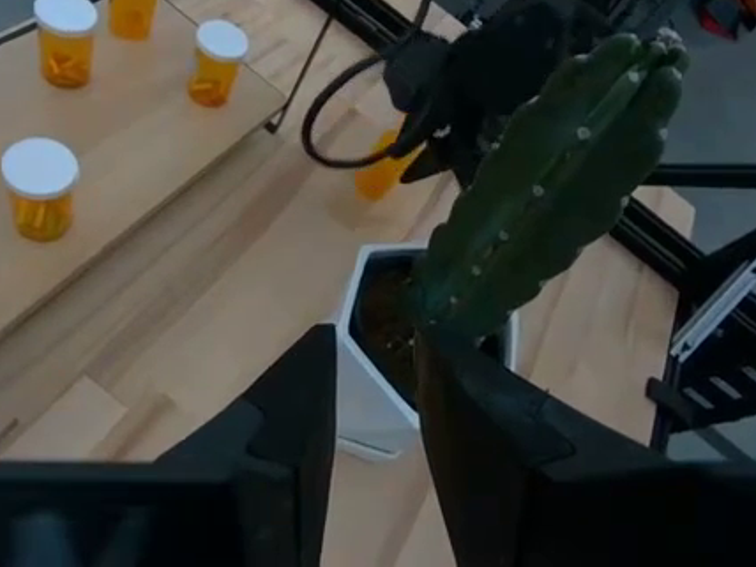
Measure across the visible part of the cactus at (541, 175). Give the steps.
True size ≈ 6.6 cm
Edges: (498, 144), (612, 225)
Apparent size = √((612 − 498)² + (225 − 144)²) = 140 px
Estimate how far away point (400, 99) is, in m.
0.443
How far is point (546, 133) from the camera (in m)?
0.256
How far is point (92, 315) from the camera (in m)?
0.443
